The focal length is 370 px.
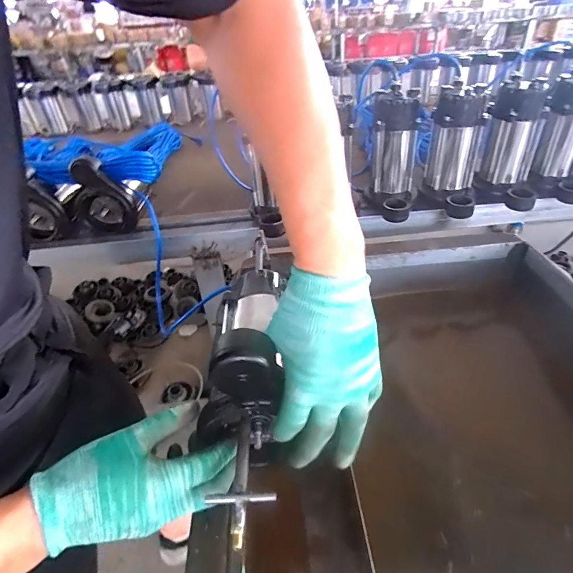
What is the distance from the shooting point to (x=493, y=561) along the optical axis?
0.488 meters

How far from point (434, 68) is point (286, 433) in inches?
60.21

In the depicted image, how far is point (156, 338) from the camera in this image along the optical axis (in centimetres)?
161.1

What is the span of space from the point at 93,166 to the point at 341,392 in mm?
676

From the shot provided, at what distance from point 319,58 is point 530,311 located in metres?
0.697

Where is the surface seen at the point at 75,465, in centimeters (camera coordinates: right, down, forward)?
(-16.7, 14.2, 31.1)

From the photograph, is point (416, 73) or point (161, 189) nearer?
point (161, 189)

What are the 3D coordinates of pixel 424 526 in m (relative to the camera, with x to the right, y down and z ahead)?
(0.195, 0.334, 0.525)

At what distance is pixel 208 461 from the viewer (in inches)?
12.94

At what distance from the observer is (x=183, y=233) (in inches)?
30.76

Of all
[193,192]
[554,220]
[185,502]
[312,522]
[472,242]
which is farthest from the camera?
[554,220]

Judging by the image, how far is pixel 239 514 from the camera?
0.296 metres

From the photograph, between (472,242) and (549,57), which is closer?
(472,242)

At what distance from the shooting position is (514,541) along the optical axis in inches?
19.38

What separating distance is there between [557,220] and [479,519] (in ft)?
6.783

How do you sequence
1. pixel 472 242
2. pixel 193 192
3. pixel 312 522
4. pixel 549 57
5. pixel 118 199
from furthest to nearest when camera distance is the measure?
pixel 549 57 → pixel 193 192 → pixel 118 199 → pixel 472 242 → pixel 312 522

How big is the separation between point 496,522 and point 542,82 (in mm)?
753

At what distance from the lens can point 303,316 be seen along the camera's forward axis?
302 millimetres

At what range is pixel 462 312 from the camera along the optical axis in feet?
2.555

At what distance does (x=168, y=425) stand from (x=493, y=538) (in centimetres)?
46.5

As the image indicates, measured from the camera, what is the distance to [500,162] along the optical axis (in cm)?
77.1

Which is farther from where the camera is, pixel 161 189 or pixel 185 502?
pixel 161 189

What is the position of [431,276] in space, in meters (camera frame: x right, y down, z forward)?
(0.294, -0.021, 0.724)
